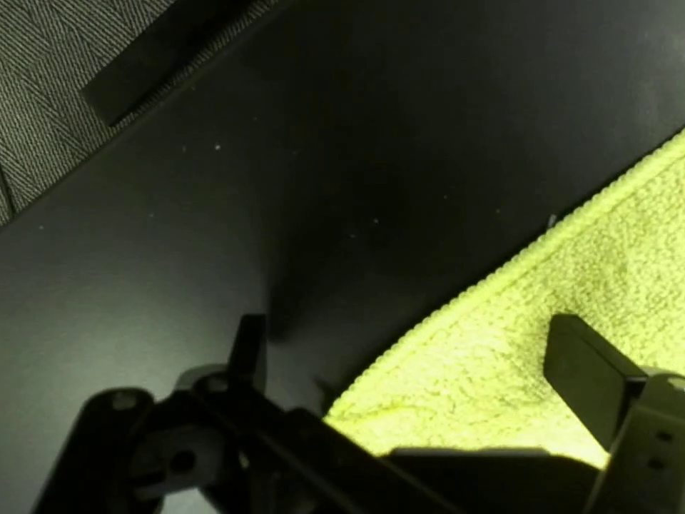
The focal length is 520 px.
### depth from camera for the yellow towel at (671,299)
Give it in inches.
6.5 inches

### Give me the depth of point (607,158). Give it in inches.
6.2 inches

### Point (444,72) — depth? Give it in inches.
6.1 inches

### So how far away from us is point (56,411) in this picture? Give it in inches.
7.1 inches

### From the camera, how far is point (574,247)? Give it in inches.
6.4 inches

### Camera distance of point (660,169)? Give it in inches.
6.1 inches

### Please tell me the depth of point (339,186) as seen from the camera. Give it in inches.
6.4 inches

